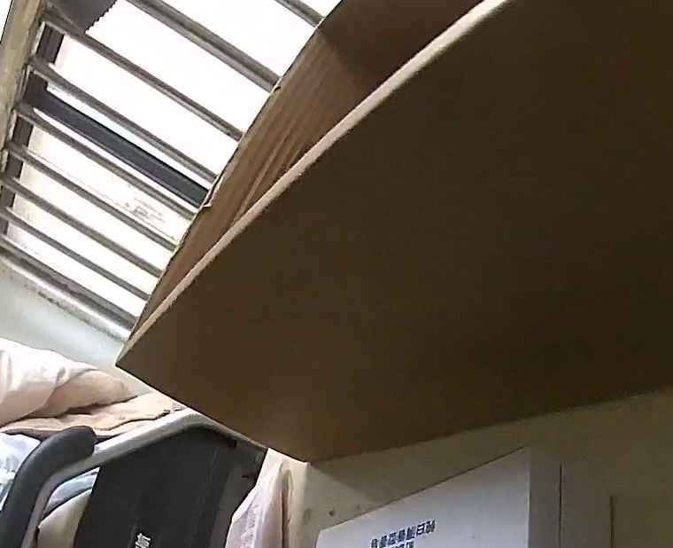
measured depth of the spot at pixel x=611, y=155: 11.3 centimetres
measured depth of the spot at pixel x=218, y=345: 24.1 centimetres
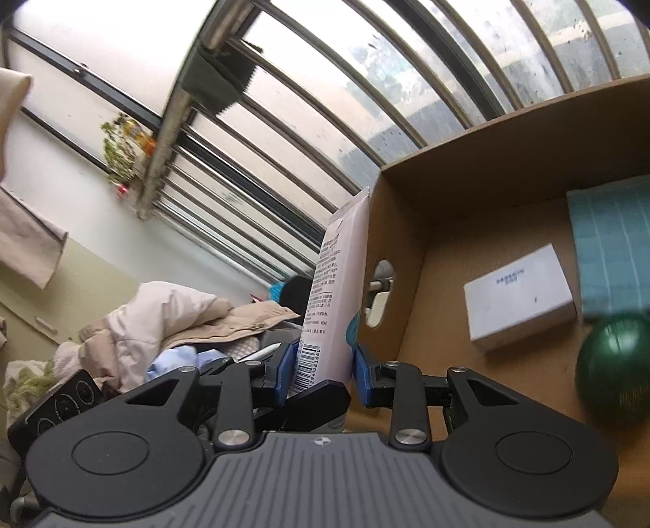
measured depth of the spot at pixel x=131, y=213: 123.6 centimetres
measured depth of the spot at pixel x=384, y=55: 44.5 centimetres
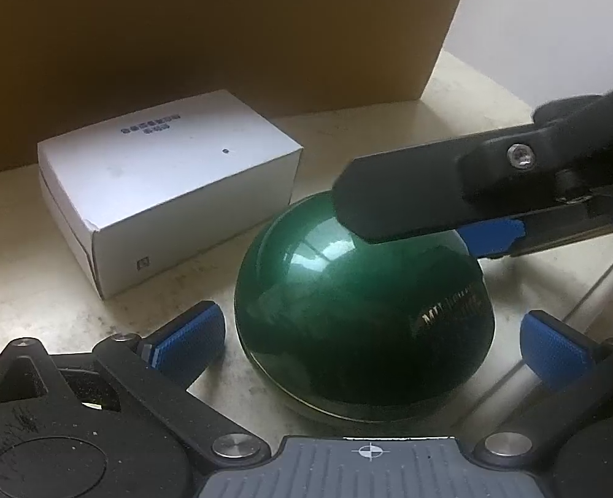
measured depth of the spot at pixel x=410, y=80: 29.9 centimetres
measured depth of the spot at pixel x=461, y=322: 10.9 centimetres
